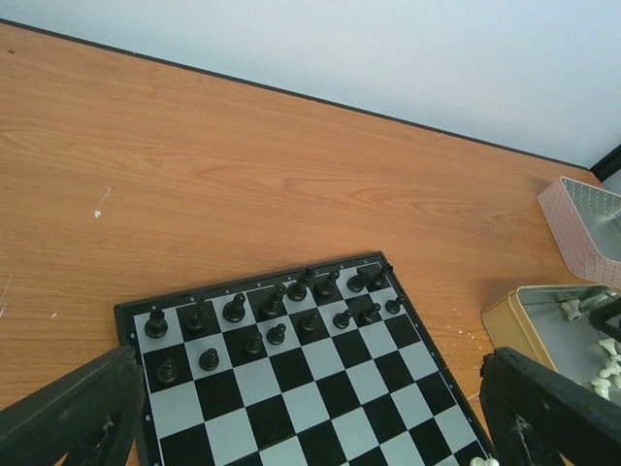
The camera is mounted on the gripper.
Question: Depth reading at the spot at (88,166)? Use millimetres. A rough figure will do.
Answer: 396 millimetres

Question: Depth reading at the spot at (561,279)? Use millimetres. A rough figure will do.
Answer: 543 millimetres

Question: Depth reading at the spot at (290,417)? Use millimetres. A rough figure will do.
Answer: 297 millimetres

Question: Depth reading at the spot at (196,390)? Use millimetres. A rough figure will do.
Answer: 287 millimetres

Question: Depth reading at the spot at (207,193)? Use millimetres. A rough figure will do.
Answer: 425 millimetres

